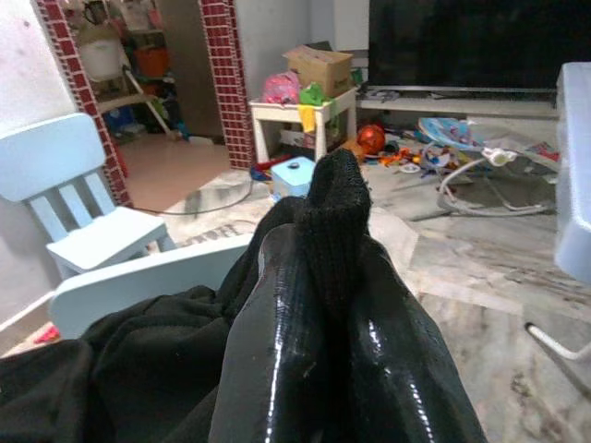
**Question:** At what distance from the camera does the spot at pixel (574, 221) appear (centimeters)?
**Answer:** Somewhere near 29.1 centimeters.

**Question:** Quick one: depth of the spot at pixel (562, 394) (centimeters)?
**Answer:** Approximately 96.1 centimeters.

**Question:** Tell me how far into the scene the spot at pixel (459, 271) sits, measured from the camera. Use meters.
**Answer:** 1.381 meters or so.

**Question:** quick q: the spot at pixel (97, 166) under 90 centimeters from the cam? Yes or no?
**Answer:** no

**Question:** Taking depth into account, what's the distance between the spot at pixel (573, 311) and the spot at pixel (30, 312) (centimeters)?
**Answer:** Just about 178.6 centimeters.

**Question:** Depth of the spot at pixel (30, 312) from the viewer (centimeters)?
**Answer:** 129.3 centimeters or so.

